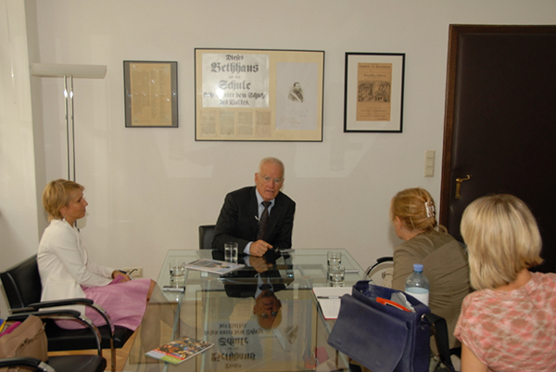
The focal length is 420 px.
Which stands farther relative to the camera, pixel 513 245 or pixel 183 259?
pixel 183 259

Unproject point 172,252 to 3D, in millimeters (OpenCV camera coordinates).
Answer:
(-672, 426, 2674)

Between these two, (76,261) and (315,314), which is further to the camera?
(76,261)

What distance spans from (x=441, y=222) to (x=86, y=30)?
3409 mm

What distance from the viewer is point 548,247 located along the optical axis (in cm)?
370

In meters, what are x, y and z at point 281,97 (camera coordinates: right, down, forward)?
(0.03, -0.74, 3.54)

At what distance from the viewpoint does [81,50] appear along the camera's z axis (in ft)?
11.1

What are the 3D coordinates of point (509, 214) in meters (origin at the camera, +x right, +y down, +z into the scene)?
(0.64, 0.08, 1.16)

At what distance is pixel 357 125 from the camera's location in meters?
3.61

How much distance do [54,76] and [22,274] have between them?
1699 mm

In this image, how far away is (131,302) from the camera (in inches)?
92.9

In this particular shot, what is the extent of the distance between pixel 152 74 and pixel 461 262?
278 centimetres

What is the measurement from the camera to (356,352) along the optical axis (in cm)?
132

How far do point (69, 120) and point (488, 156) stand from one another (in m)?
3.54

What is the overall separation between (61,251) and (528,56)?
384 centimetres

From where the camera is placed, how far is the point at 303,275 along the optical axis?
221cm

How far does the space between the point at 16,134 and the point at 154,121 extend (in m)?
1.02

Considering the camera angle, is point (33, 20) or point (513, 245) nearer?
point (513, 245)

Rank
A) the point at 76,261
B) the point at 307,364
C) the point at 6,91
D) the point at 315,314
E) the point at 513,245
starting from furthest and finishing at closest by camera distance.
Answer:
the point at 6,91 > the point at 76,261 > the point at 315,314 > the point at 307,364 > the point at 513,245

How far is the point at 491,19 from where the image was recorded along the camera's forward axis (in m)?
3.57

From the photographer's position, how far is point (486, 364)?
1.16 meters

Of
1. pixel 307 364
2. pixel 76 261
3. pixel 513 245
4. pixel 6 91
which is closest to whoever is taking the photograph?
pixel 513 245

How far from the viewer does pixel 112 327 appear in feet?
6.86
